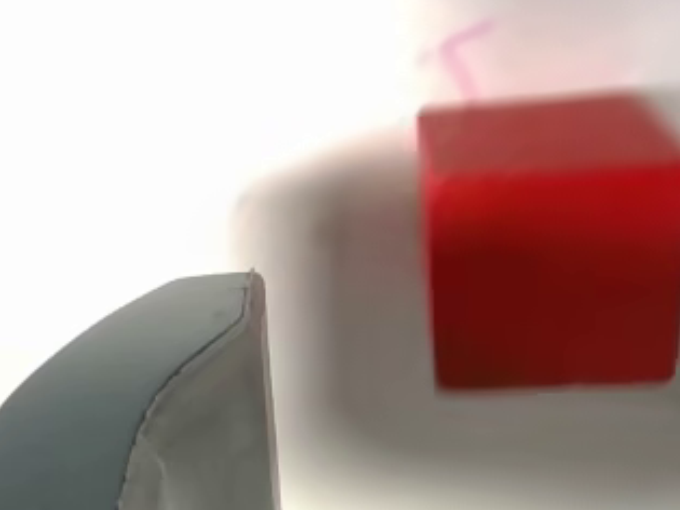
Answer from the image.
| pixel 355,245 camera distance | 180 millimetres. |
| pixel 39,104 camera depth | 170 millimetres. |
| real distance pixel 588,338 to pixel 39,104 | 114 millimetres. |
